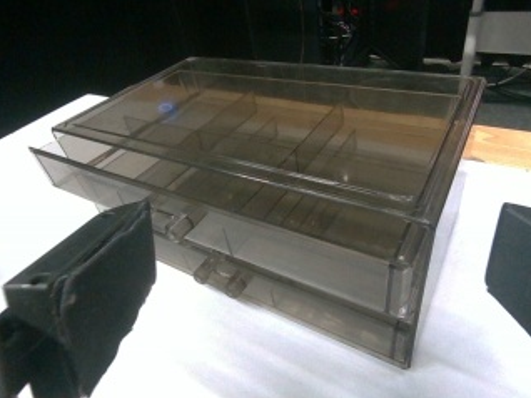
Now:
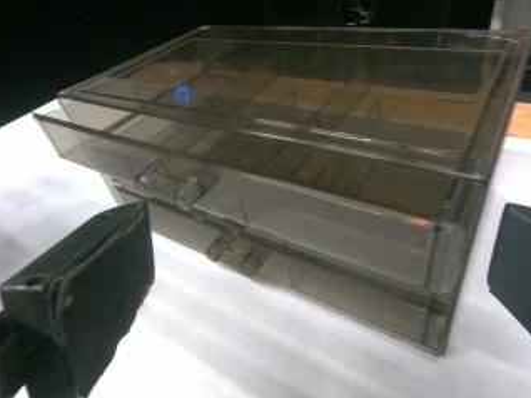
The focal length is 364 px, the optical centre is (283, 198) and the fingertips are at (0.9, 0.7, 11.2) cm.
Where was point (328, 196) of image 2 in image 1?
[299, 235]
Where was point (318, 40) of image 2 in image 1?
[296, 77]
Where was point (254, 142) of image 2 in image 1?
[234, 182]
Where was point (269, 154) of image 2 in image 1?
[248, 193]
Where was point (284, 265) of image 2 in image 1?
[266, 287]
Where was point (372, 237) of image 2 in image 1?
[340, 271]
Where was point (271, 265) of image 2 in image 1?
[254, 287]
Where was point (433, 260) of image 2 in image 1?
[390, 291]
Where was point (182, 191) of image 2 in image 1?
[173, 226]
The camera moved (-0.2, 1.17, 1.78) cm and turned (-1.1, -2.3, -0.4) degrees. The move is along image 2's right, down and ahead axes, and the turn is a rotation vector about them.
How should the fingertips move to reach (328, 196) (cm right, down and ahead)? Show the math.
Same point in image 1: (299, 235)
Lens distortion: small
With the camera's turn undone = (299, 235) rotated by (1.1, 2.3, 0.4) degrees = (313, 228)
Shift in y = 228 - 196 = 32 px
Pixels from centre = 228 - 198 = 30 px
Depth = (focal length × move down - pixels from centre × move ahead) / shift = (364 × 1.17 - 30 × 1.78) / 32 = (425.88 - 53.4) / 32 = 372.48 / 32 = 11.6 cm
Right of the camera = (x - centre x) × depth / focal length = (328 - 283) × 11.6 / 364 = 1.4 cm
Down from the camera = (y - centre y) × depth / focal length = (196 - 198) × 11.6 / 364 = -0.1 cm
From the fingertips = (right, down, depth) - fingertips = (1.4, -0.1, 11.6) - (0.9, 0.7, 11.2) = (0.5, -0.8, 0.4) cm
If I closed now, would that point be between the fingertips? maybe
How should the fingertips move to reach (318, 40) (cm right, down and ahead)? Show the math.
Same point in image 1: (296, 77)
Lens distortion: small
With the camera's turn undone = (296, 77) rotated by (1.1, 2.3, 0.4) degrees = (312, 69)
Shift in y = 69 - 40 = 29 px
Pixels from centre = 69 - 198 = -129 px
Depth = (focal length × move down - pixels from centre × move ahead) / shift = (364 × 1.17 - (-129) × 1.78) / 29 = (425.88 - (-229.62)) / 29 = 655.5 / 29 = 22.6 cm
Right of the camera = (x - centre x) × depth / focal length = (318 - 283) × 22.6 / 364 = 2.2 cm
Down from the camera = (y - centre y) × depth / focal length = (40 - 198) × 22.6 / 364 = -9.8 cm
From the fingertips = (right, down, depth) - fingertips = (2.2, -9.8, 22.6) - (0.9, 0.7, 11.2) = (1.3, -10.5, 11.4) cm
If I closed now, would that point be between the fingertips? no
